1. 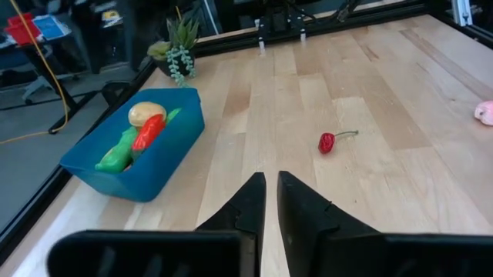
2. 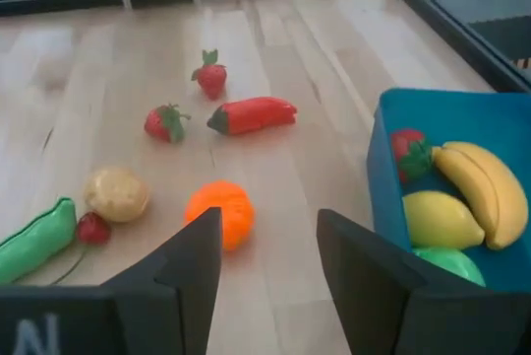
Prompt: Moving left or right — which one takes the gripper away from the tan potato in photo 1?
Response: right

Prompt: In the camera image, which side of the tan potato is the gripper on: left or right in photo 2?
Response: right

